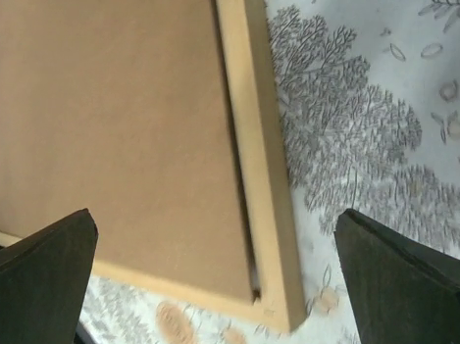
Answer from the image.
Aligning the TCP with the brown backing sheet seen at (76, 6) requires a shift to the left.
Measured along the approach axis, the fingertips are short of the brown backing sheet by 16.9 cm.
